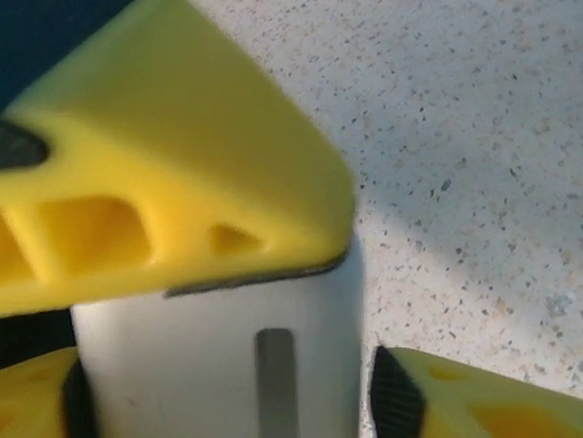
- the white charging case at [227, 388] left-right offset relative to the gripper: 0.002 meters left
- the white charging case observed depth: 0.071 meters
